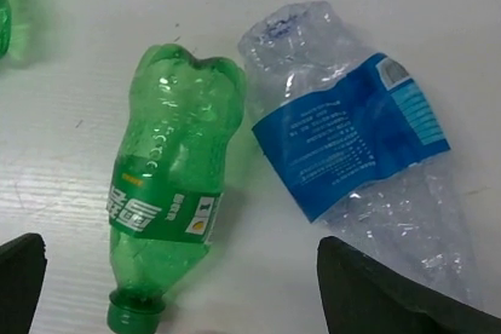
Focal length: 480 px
Question: After rotating the image 360 degrees, does the green bottle @ 167,170 appear to the left of the crushed blue-label bottle @ 356,140?
Answer: yes

Question: To guide a person at the camera from the crushed blue-label bottle @ 356,140 to the green bottle @ 167,170, do I say go left or right?
Answer: left

